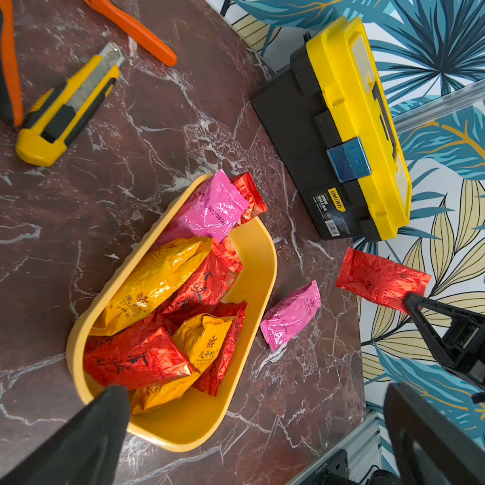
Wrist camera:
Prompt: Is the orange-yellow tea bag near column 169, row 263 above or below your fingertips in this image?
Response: above

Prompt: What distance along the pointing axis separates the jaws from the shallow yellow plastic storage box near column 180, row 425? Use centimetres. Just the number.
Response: 9.6

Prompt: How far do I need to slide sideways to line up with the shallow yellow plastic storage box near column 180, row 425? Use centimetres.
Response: left: 7.2

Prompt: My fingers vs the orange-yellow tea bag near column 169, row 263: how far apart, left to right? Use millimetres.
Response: left: 73

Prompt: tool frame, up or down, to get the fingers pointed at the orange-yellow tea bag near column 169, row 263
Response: down

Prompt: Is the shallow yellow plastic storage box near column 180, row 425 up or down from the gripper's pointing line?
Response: down

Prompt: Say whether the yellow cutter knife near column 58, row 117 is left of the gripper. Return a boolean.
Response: true

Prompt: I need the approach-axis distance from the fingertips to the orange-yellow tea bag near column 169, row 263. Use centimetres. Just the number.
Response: 13.6

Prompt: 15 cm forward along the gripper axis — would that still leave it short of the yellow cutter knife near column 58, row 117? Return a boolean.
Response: true

